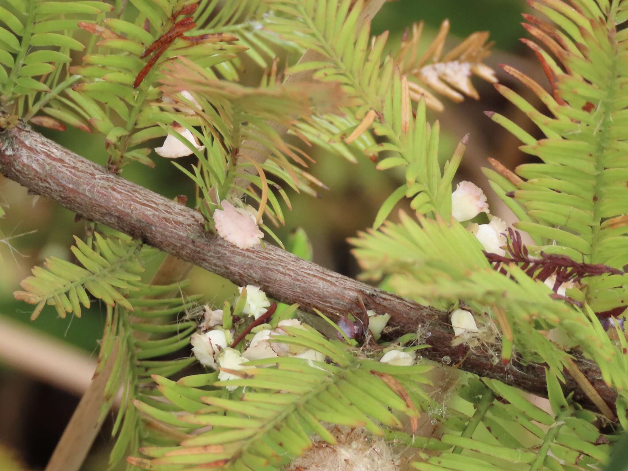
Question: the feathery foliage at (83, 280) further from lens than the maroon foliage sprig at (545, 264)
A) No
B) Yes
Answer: B

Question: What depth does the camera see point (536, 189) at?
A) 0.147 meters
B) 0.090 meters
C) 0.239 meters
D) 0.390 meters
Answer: A

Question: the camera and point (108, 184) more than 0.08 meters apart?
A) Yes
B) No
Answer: A

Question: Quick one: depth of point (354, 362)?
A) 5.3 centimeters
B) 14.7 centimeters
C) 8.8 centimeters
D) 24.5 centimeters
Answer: B

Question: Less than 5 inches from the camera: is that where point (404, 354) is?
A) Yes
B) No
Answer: B

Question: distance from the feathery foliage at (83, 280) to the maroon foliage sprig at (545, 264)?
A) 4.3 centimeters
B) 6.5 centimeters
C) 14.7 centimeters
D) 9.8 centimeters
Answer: D

